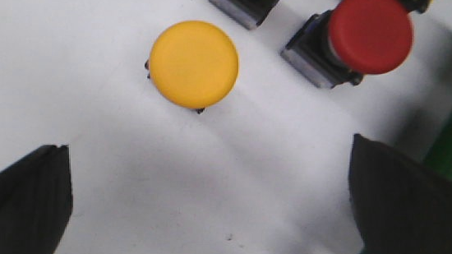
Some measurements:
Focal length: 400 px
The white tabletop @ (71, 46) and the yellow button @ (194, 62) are 10.4 centimeters apart.
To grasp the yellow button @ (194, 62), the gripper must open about 3.8 centimeters.
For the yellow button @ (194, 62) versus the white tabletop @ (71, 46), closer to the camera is the yellow button.
